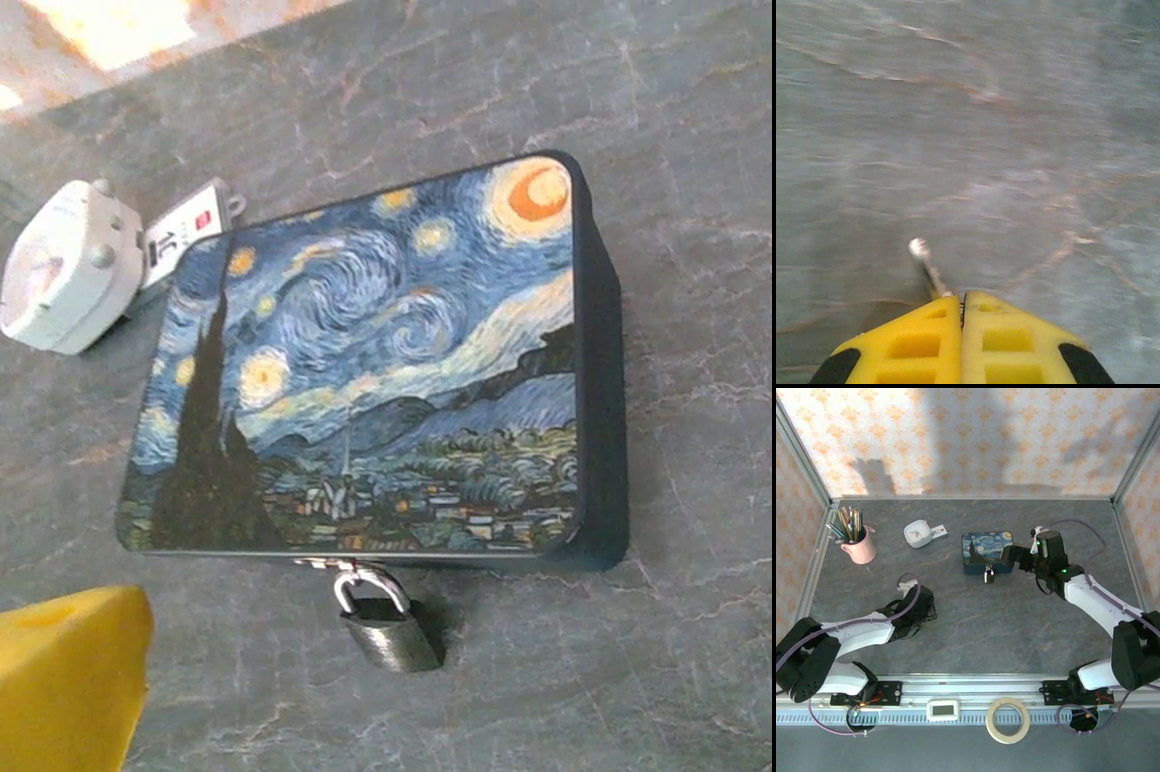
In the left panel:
After a 60 cm push forward along its pointing axis, is the end effector still shy of the tag at (189, 226)? True or false?

false

After a 5 cm push forward along its pointing axis, is the end effector still shy of the tin at (382, 370)? True or false?

true

In which direction and by how much should the end effector translate sideways to align with the tin at (382, 370)?

left by 2.8 cm

Lateral offset, tool tip to the tag at (189, 226)?

left by 17.0 cm

